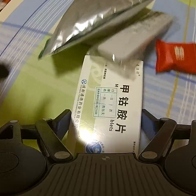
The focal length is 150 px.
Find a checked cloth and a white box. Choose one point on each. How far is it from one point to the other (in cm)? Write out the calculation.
Checked cloth: pixel (36, 89), depth ≈ 18.9 cm
White box: pixel (109, 104), depth ≈ 13.0 cm
Gap across the image ≈ 9.9 cm
Depth gap = 18.9 - 13.0 = 5.9 cm
Distance = √(gap across the image² + depth gap²) = √(9.9² + 5.9²) = 11.5 cm
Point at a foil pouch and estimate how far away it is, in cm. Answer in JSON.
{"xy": [98, 18], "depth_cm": 16.6}
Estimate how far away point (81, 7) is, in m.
0.177
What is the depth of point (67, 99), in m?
0.180
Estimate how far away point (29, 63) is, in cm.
20.9
